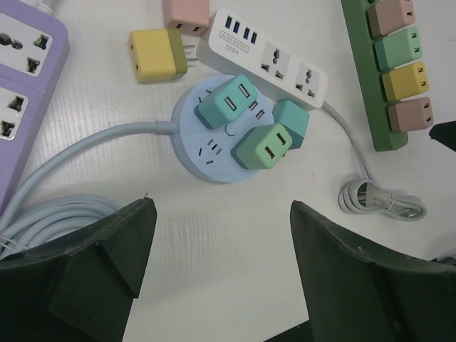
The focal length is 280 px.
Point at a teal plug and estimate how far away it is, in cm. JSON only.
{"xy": [230, 100], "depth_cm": 22.5}
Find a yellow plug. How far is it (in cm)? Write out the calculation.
Pixel: (404, 82)
Endpoints: (402, 68), (410, 96)
Apparent span = sqrt((410 - 402)^2 + (96 - 68)^2) = 29 px
Actual span: about 3.8 cm
Distance from the camera = focal length * actual span / apparent span = 280 * 3.8 / 29 = 36.7 cm
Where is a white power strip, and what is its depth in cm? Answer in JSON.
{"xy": [233, 46], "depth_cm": 27.6}
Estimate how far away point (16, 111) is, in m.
0.20
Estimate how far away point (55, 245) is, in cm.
8.3
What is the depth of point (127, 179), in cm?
25.9
